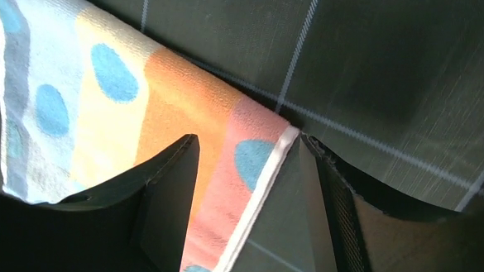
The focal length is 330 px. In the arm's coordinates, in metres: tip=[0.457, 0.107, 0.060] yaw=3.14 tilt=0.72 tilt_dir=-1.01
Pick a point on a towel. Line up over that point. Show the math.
Towel: at (97, 97)
Where the gripper would land: (274, 121)
Gap right in the image ~ -0.143 m
Gap up in the image ~ -0.005 m, ignoring height (the point only appears above the landing spot because of the viewpoint)
Image right, in the arm's axes = (cos(yaw), sin(yaw)) = (cos(3.14), sin(3.14)) = (-1.000, 0.002)
Image up, in the arm's axes = (-sin(yaw), cos(yaw)) = (-0.002, -1.000)
Move = gap right * image right + gap up * image up = -0.143 * (-1.000, 0.002) + (-0.005) * (-0.002, -1.000) = (0.143, 0.005) m
New position = tip + move = (0.457, 0.107) + (0.143, 0.005) = (0.600, 0.112) m
Distance to move = sqrt(0.143**2 + 0.005**2) = 0.143 m
Already lined up (within 0.02 m)? 0.143 >= 0.02, so no
